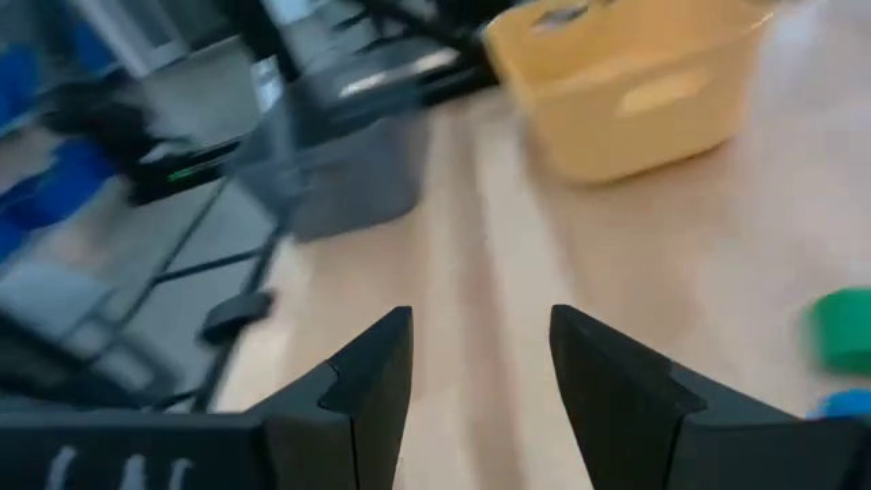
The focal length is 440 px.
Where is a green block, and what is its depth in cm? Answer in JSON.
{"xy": [841, 311], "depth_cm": 17.0}
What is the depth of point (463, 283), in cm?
27.5
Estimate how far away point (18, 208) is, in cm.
230.3
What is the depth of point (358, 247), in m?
0.344
